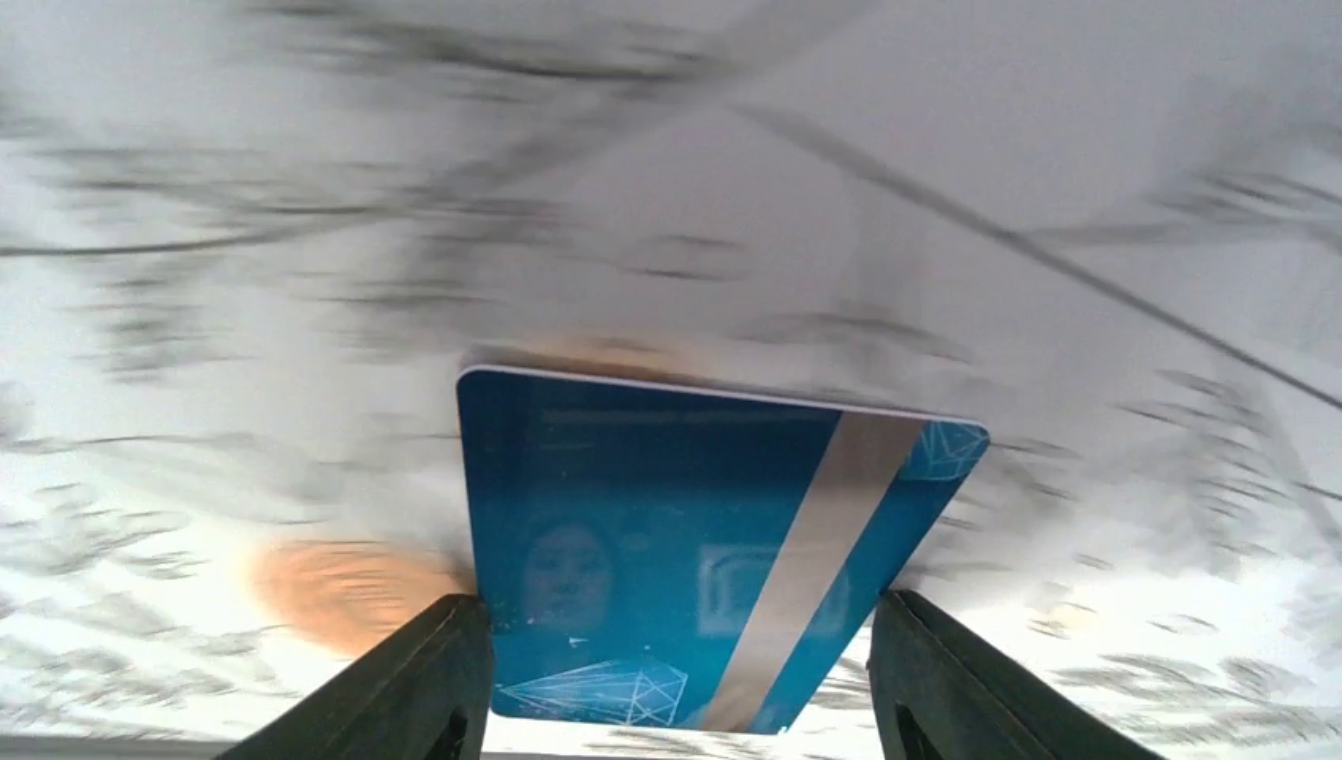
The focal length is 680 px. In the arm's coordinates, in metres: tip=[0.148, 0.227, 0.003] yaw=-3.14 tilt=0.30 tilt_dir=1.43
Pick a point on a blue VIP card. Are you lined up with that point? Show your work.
Blue VIP card: at (701, 518)
Spot straight below the gripper: (688, 612)
Error right in the image ≈ 0.002 m
Error up in the image ≈ 0.024 m
Image right, in the arm's axes = (cos(yaw), sin(yaw)) = (cos(-3.14), sin(-3.14)) = (-1.000, -0.002)
Image up, in the arm's axes = (-sin(yaw), cos(yaw)) = (0.002, -1.000)
Move = error right × image right + error up × image up = 0.002 × (-1.000, -0.002) + 0.024 × (0.002, -1.000) = (-0.002, -0.024) m
New position = tip + move = (0.148, 0.227) + (-0.002, -0.024) = (0.146, 0.203) m
Length of the move = √((-0.002)² + (-0.024)²) = 0.024 m
Lined up (within 0.02 m)? 0.024 ≥ 0.02, so no
